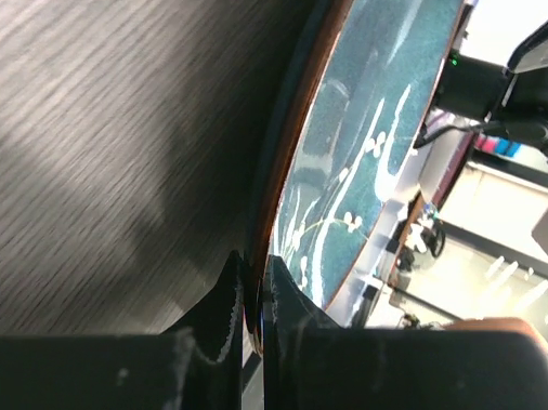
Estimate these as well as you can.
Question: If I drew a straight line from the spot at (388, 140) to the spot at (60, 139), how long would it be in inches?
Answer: 8.2

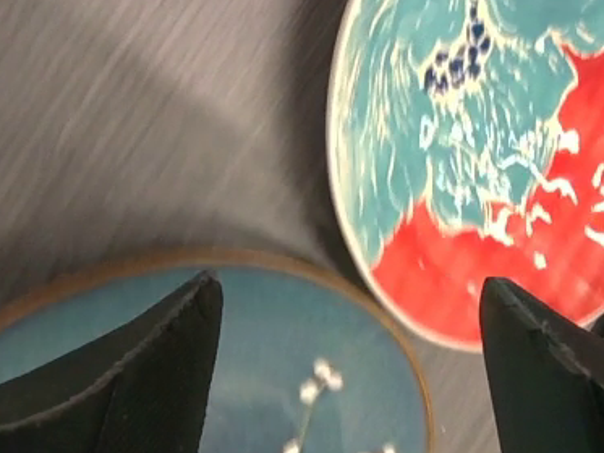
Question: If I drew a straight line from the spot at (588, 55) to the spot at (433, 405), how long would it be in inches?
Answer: 7.1

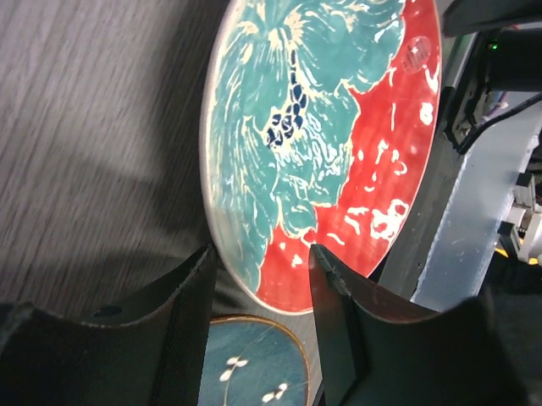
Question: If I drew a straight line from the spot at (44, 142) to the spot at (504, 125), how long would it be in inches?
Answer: 24.1

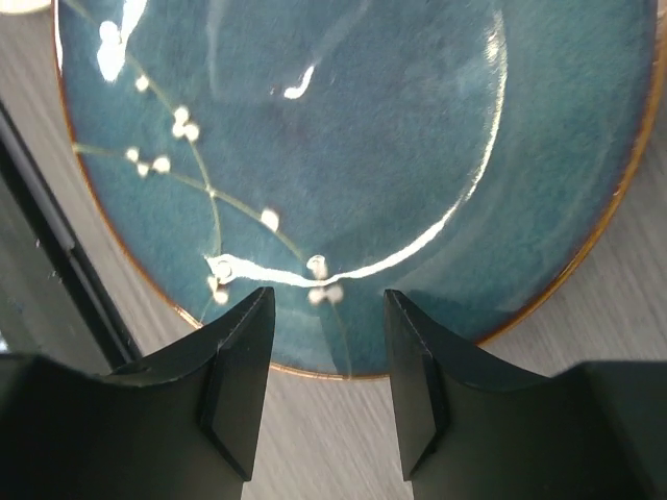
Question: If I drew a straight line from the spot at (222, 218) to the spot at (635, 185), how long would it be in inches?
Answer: 6.1

